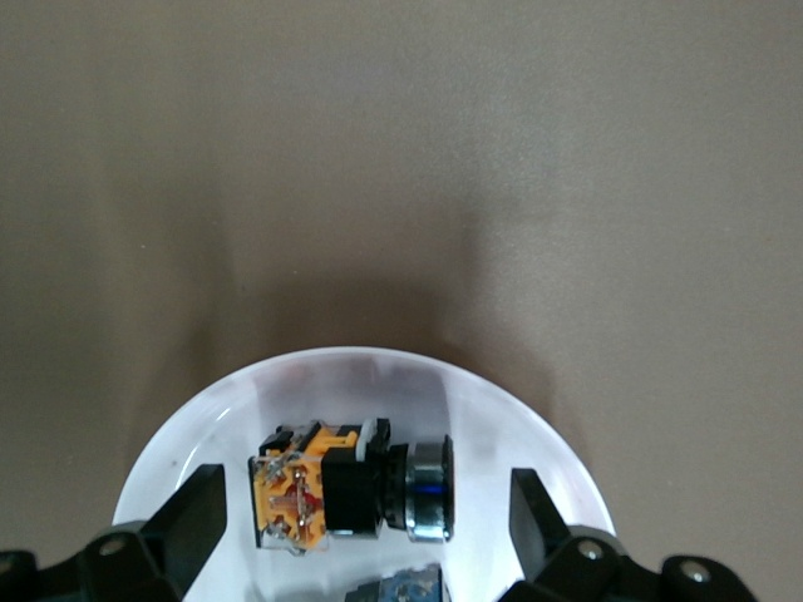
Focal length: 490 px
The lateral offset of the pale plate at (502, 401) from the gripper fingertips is 0.04 m to the right.
